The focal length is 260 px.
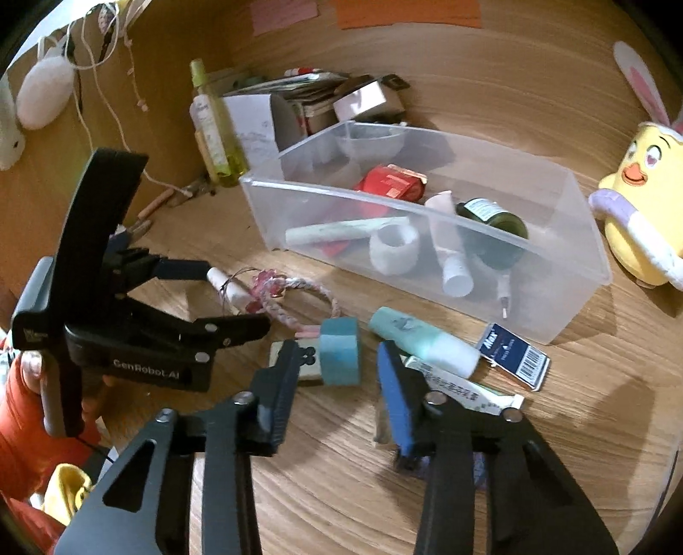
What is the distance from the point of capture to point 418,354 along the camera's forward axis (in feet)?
0.467

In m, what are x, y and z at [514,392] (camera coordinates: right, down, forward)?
(0.107, 0.066, 0.123)

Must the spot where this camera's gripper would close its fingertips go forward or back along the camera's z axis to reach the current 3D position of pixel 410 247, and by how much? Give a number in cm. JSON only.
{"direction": "forward", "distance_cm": 2.4}

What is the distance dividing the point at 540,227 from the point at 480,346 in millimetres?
178

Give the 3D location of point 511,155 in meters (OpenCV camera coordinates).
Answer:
(0.168, -0.123, 0.191)

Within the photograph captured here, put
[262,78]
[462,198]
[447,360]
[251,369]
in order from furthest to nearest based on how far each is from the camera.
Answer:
1. [262,78]
2. [462,198]
3. [251,369]
4. [447,360]

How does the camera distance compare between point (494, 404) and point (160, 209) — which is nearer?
point (494, 404)

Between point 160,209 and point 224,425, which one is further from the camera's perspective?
point 160,209

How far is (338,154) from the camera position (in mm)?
277

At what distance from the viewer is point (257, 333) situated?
16.4 cm

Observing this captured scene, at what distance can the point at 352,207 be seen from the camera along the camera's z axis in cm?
15.5

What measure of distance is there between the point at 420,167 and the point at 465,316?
179mm

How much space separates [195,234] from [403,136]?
0.891 ft

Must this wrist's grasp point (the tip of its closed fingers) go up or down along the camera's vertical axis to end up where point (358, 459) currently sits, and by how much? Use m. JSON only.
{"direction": "down", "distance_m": 0.056}

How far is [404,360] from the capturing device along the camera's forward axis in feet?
0.470

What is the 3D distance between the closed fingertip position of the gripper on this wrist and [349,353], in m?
0.005

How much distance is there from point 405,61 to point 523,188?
0.771ft

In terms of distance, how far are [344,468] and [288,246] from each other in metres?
0.180

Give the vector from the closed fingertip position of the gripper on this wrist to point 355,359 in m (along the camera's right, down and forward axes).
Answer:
(0.008, 0.002, 0.001)

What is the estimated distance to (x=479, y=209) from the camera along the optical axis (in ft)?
0.548

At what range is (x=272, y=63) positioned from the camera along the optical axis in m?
0.349

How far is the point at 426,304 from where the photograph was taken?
0.179 metres

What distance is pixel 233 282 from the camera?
0.666 ft

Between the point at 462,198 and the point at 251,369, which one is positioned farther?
the point at 462,198

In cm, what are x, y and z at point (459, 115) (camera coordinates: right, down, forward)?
(16.7, -22.8, 27.7)

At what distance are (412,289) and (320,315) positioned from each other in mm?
67

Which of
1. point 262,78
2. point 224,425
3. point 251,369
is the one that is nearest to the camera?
point 224,425
